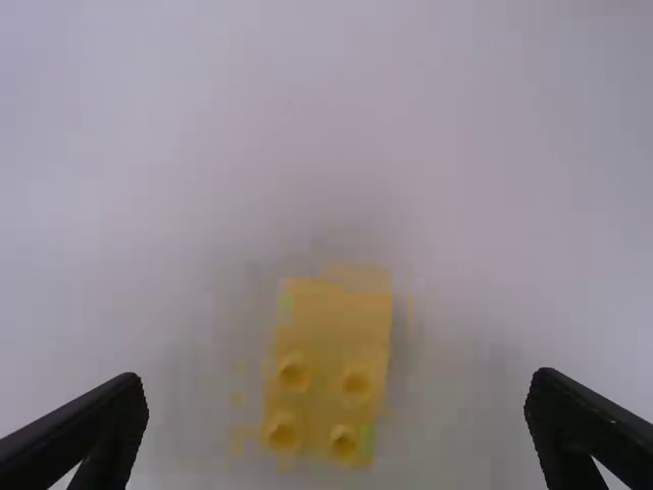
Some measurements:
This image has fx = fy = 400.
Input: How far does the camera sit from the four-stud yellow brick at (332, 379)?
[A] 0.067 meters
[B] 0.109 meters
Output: B
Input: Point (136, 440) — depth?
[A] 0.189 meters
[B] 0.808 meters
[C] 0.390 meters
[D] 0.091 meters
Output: D
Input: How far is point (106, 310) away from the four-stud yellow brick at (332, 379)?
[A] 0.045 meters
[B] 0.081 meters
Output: B
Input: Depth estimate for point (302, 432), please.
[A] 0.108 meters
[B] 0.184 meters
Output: A
